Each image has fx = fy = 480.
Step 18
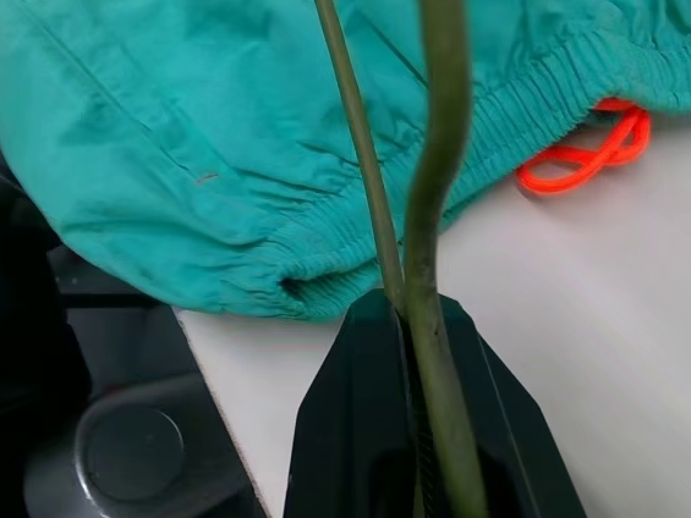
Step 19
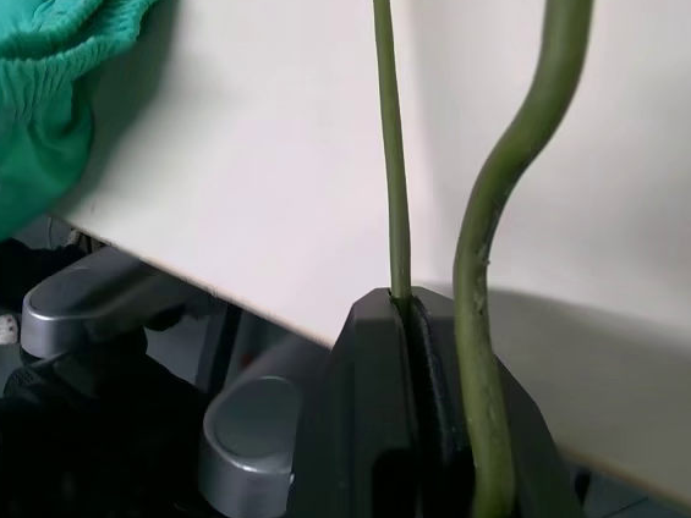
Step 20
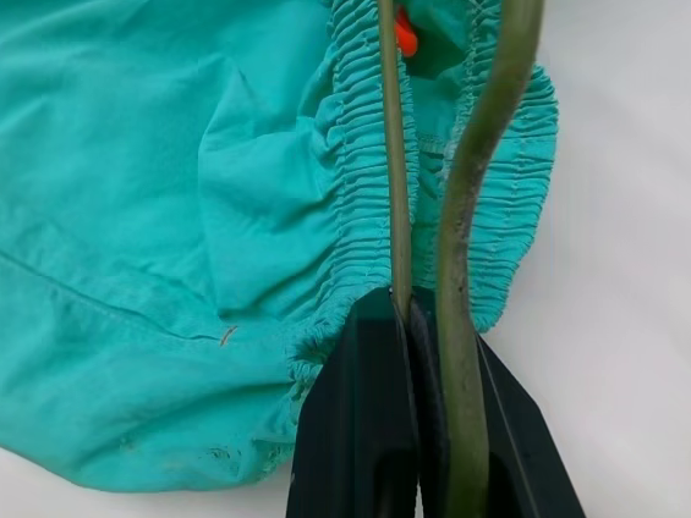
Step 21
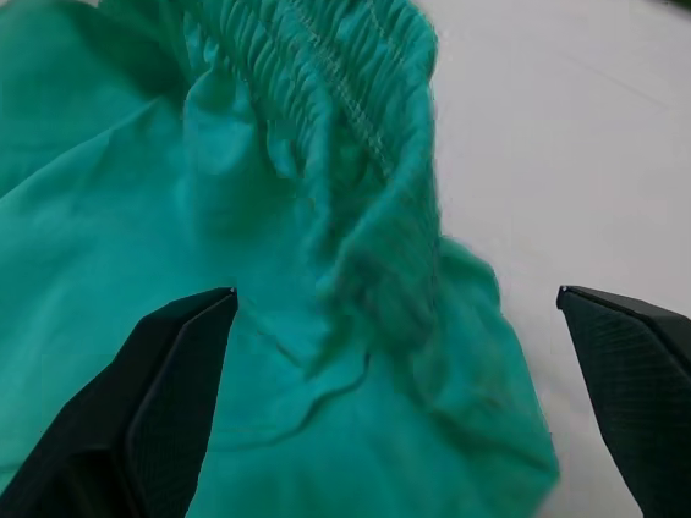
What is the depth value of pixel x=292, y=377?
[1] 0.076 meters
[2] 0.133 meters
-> [2]
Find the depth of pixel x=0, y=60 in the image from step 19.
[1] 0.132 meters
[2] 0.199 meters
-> [1]
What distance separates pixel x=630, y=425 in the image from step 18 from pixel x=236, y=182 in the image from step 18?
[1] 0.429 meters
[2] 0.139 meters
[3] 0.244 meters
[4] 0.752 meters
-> [2]
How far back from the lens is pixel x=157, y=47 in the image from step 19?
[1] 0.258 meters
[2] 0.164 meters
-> [2]
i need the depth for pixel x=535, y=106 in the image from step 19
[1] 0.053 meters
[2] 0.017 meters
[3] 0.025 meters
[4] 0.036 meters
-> [1]
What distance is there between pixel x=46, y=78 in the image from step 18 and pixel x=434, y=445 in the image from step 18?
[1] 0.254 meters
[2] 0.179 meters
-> [2]
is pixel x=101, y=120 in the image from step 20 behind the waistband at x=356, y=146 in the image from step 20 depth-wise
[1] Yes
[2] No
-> [1]
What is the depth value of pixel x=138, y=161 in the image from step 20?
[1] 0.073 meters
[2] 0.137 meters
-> [2]
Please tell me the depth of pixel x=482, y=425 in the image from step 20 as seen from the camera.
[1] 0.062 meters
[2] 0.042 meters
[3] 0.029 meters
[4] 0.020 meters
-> [1]
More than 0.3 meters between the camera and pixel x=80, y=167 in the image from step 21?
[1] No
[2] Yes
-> [1]
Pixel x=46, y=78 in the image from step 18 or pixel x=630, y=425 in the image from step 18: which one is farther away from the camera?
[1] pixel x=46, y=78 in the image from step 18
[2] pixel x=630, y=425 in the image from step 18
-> [1]
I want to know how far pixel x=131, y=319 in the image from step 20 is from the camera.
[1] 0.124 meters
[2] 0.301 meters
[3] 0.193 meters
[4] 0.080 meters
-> [1]
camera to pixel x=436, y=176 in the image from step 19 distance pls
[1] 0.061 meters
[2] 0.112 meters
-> [2]
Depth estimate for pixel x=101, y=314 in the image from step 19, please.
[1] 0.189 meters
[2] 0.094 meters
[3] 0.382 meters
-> [3]
